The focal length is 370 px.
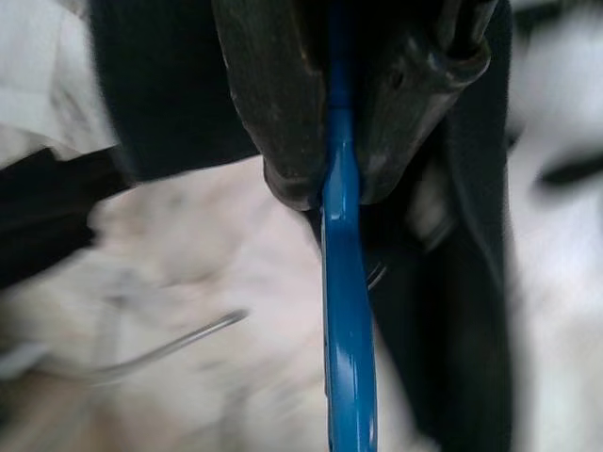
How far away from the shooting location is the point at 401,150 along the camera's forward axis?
67mm

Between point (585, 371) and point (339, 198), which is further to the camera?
point (585, 371)

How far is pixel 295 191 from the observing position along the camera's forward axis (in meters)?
0.080

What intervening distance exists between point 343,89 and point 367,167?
15 millimetres

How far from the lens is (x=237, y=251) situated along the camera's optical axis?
0.977m

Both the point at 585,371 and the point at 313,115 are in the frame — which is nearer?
the point at 313,115

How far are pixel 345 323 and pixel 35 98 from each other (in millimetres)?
1228

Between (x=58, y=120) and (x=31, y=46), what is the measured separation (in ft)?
0.586

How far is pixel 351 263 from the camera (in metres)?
0.074

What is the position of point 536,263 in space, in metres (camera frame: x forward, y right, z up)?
(0.792, 0.499, -0.066)

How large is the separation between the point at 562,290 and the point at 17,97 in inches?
56.40

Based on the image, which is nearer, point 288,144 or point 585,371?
point 288,144

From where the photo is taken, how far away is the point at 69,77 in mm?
942

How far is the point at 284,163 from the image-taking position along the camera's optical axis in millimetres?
70

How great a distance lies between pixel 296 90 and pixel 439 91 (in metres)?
0.022

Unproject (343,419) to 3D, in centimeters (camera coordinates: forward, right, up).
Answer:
(7.1, 0.8, -3.6)

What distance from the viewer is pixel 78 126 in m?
0.989

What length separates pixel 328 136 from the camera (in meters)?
0.069

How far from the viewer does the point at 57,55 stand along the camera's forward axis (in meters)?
0.928

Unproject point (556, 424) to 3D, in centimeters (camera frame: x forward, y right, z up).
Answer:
(91.5, 62.5, -47.0)
